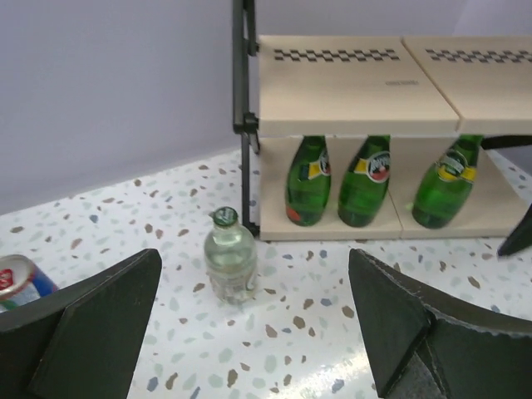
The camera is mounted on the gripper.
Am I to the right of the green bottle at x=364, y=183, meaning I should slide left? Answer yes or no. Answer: No.
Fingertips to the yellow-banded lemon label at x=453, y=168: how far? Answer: 15.6 inches.
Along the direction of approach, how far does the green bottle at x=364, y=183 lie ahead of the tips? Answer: 9.4 inches.
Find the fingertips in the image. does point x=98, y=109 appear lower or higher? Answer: Higher.
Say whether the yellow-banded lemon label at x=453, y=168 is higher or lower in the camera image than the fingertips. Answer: Higher.
